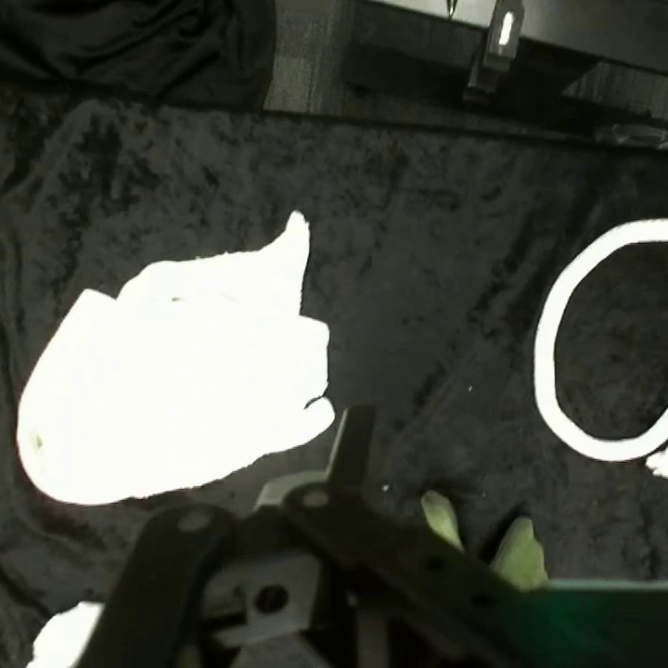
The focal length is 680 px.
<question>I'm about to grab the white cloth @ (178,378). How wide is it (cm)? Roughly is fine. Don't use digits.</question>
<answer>sixteen centimetres</answer>
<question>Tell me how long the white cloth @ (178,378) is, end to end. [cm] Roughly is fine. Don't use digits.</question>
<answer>twenty-two centimetres</answer>
